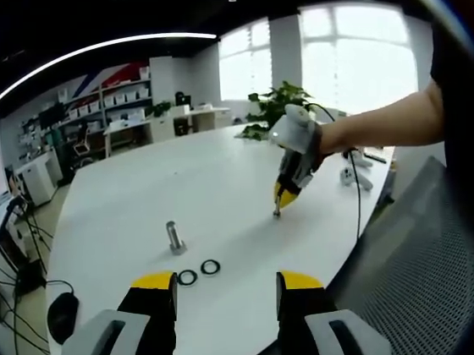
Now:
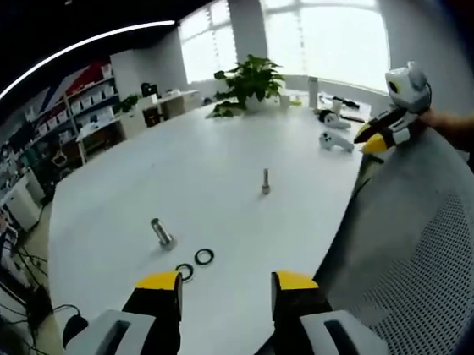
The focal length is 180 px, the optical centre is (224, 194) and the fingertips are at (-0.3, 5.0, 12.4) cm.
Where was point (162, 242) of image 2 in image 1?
[173, 245]
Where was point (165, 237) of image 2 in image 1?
[177, 241]
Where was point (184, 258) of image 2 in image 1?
[191, 265]
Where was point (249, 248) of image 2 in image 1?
[255, 266]
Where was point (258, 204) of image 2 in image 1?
[269, 228]
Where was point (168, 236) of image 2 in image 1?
[179, 241]
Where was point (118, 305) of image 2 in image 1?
[115, 305]
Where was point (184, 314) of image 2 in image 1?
[179, 315]
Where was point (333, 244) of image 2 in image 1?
[339, 274]
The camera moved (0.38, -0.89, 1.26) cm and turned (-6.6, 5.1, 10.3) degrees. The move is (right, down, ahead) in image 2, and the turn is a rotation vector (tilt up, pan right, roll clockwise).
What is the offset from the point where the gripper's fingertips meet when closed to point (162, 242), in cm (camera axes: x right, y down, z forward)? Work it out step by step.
Match in image 1: (173, 245)
Lens distortion: small
With the camera's turn undone = (173, 245) rotated by (6.6, -5.1, -10.3) degrees = (165, 234)
Shift in y = 234 - 242 = -8 px, too small to triangulate
Depth by eye ≈ 31.0 cm
Right of the camera ≈ -11.4 cm
Down from the camera ≈ 8.9 cm
From the fingertips = (right, down, depth) - fingertips = (-11.4, 8.9, 31.0) - (-0.3, 5.0, 12.4) = (-11.1, 3.9, 18.6) cm
Between the fingers? no
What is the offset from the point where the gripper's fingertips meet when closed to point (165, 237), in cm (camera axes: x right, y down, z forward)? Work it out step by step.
Match in image 1: (177, 241)
Lens distortion: small
With the camera's turn undone = (177, 241) rotated by (6.6, -5.1, -10.3) degrees = (168, 229)
Shift in y = 229 - 237 = -8 px, too small to triangulate
Depth by eye ≈ 30.4 cm
Right of the camera ≈ -10.6 cm
Down from the camera ≈ 7.7 cm
From the fingertips = (right, down, depth) - fingertips = (-10.6, 7.7, 30.4) - (-0.3, 5.0, 12.4) = (-10.3, 2.7, 18.0) cm
Between the fingers? no
